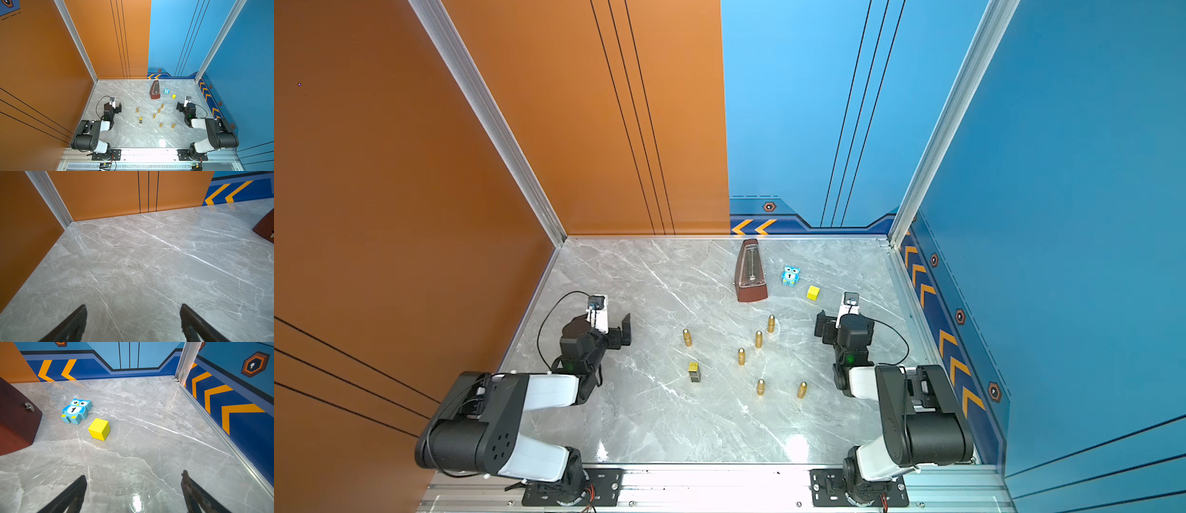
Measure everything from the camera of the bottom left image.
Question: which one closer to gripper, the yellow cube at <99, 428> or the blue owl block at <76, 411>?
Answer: yellow cube

